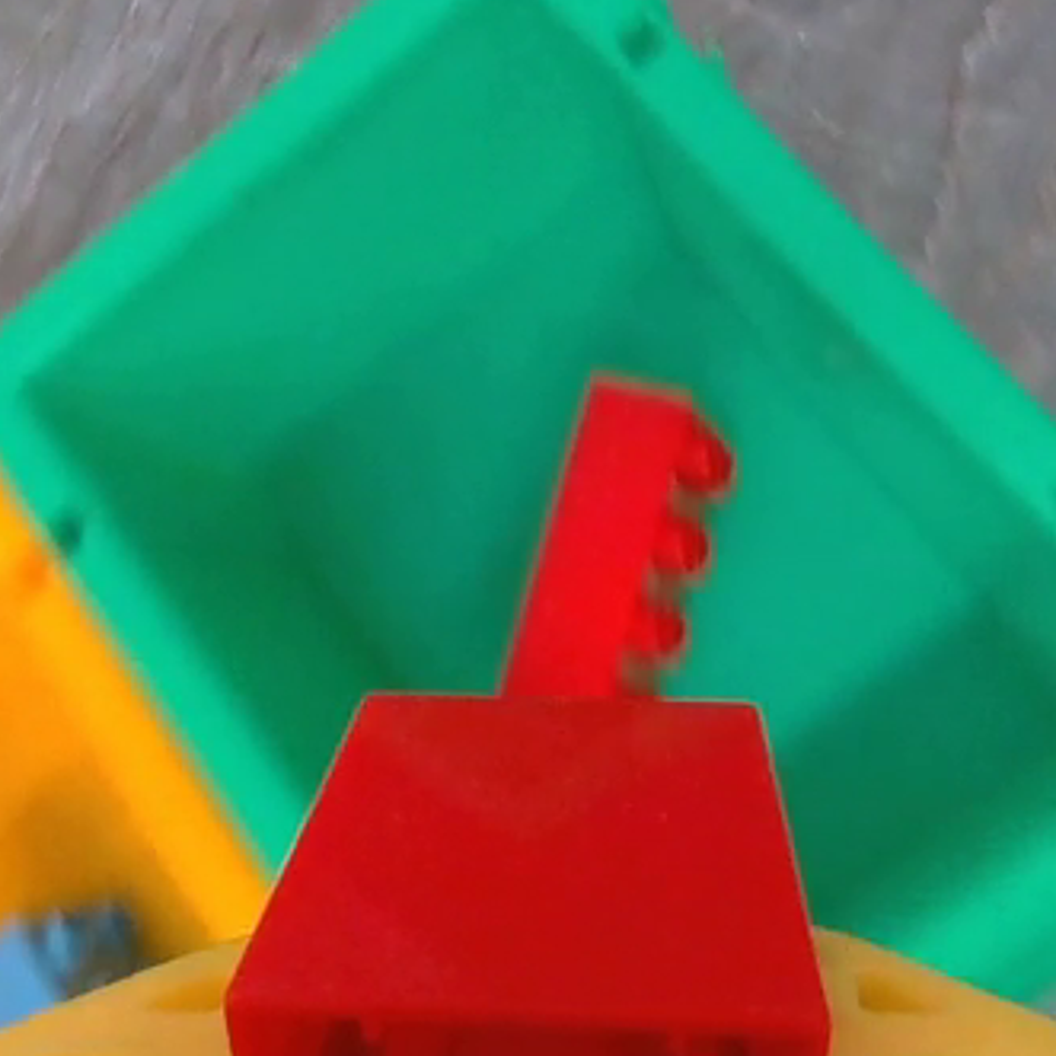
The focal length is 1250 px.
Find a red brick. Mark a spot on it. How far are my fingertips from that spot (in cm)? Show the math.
Where the fingertips would meet: at (557, 1001), depth ≈ 9.3 cm
Red brick: at (534, 894), depth ≈ 6.9 cm
Ahead = object depth - fingertip depth = 6.9 - 9.3 = -2.4 cm
Right of the fingertips ≈ -0.1 cm
Down from the fingertips ≈ -1.5 cm
Straight-line distance = √(ahead² + right² + down²) = √((-2.4)² + (-0.1)² + (-1.5)²) = 2.8 cm
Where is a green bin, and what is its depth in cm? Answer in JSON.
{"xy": [320, 352], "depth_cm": 24.2}
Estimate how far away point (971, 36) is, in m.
0.245
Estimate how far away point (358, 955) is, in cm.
6.4
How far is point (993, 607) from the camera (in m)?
0.227
